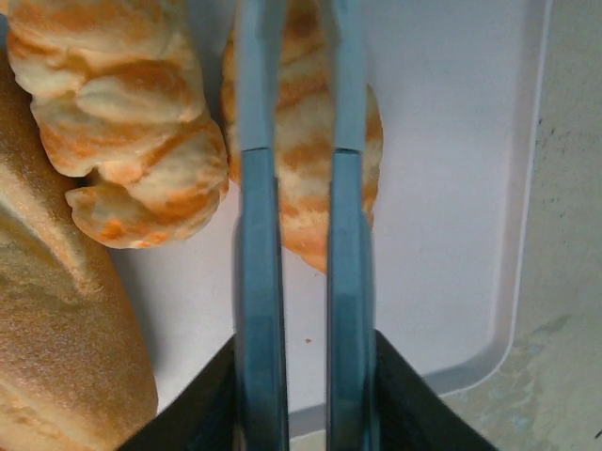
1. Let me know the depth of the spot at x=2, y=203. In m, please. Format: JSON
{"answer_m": 0.117}
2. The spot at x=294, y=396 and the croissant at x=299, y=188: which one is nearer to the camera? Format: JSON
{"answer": "croissant at x=299, y=188"}
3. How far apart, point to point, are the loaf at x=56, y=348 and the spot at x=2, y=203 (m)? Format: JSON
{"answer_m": 0.054}
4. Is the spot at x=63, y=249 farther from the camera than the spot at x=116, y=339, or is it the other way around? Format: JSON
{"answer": "spot at x=116, y=339"}
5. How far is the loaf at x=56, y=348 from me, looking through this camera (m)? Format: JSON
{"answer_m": 0.132}
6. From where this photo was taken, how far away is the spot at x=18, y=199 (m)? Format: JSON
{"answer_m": 0.118}
